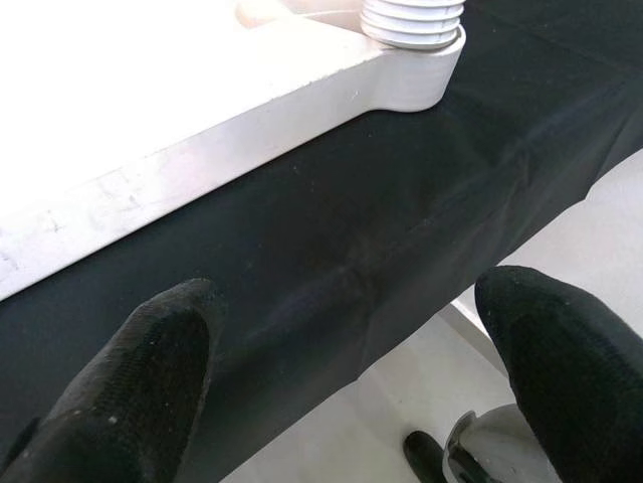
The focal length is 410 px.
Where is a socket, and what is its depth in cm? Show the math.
Pixel: (415, 39)
Edge pixels: (361, 25), (459, 25)
Apparent size = 459 - 361 = 98 px
True size ≈ 5.2 cm
Distance from the camera = focal length × true size / apparent size = 410 × 5.2 / 98 = 21.8 cm
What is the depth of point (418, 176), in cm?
21.0
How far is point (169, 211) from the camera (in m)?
0.186
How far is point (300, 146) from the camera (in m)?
0.217
